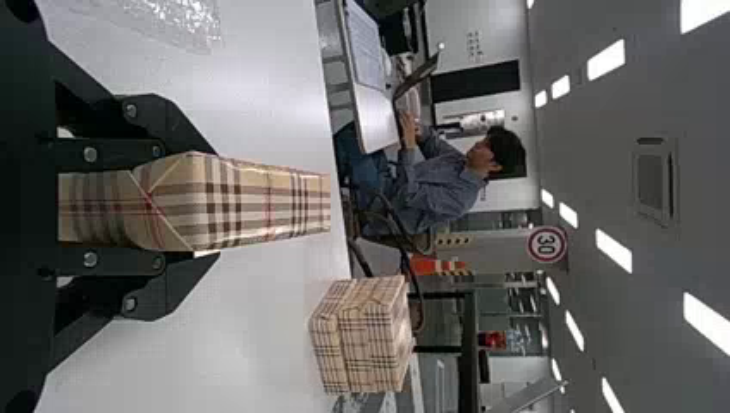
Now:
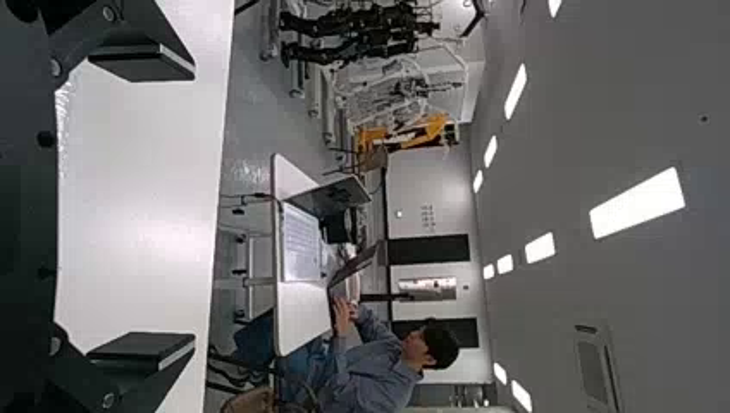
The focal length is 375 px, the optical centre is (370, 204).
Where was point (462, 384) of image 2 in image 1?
[508, 211]
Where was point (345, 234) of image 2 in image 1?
[404, 42]
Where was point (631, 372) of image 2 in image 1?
[694, 176]
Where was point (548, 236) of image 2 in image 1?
[617, 45]
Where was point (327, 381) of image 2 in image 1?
[399, 190]
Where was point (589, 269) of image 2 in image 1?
[664, 74]
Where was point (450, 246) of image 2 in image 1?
[498, 76]
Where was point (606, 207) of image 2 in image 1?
out of view
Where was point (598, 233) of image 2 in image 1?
[686, 26]
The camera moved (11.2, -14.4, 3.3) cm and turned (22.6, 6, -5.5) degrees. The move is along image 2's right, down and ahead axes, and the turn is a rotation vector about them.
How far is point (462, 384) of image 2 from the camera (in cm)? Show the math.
Same point in image 1: (508, 211)
Lens distortion: small
Corrected for the turn = (508, 211) rotated by (-22.6, -6, 5.5) degrees = (467, 378)
Parallax in y = 378 - 384 = -6 px, too small to triangulate
Estimated depth ~ 726.9 cm
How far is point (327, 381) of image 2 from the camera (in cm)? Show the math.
Same point in image 1: (399, 190)
Lens distortion: small
Corrected for the turn = (399, 190) rotated by (-22.6, -6, 5.5) degrees = (354, 345)
Parallax in y = 345 - 381 = -36 px
Pixels from centre = 345 - 204 = 141 px
Depth = (focal length * move down - pixels from centre * move ahead) / parallax = (375 * (-14.4) - 141 * 3.3) / (-36) = (-5400 - 465.3) / (-36) = -5865.3 / (-36) = 162.9 cm
